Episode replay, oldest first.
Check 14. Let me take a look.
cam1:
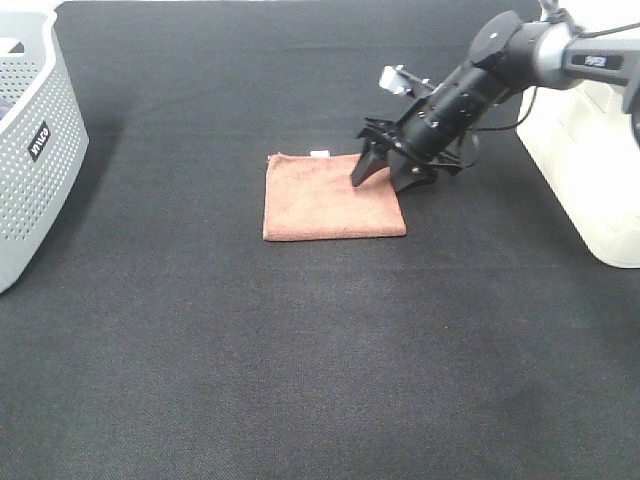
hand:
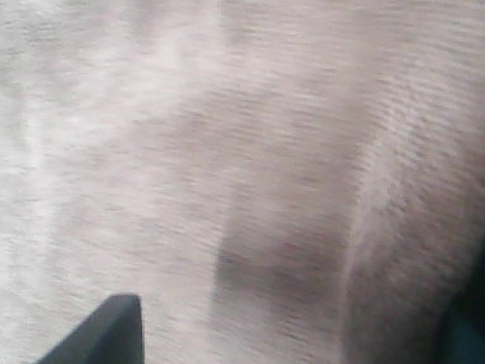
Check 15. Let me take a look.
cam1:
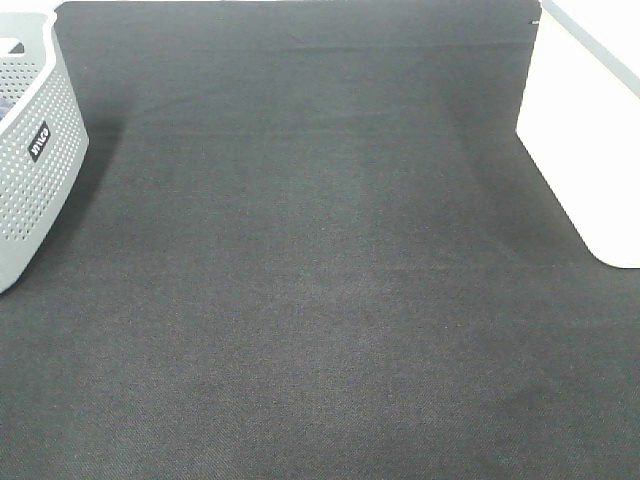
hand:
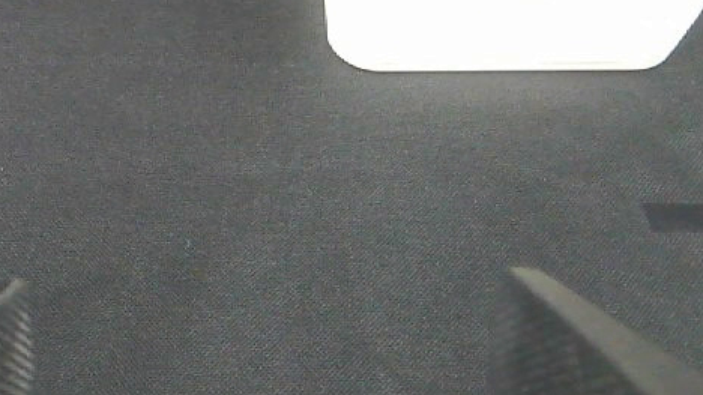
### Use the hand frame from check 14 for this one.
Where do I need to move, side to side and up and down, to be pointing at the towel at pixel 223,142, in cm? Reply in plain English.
1.0 centimetres to the left and 3.1 centimetres up, then it's aligned.

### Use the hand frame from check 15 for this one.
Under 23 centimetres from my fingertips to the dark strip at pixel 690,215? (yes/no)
No

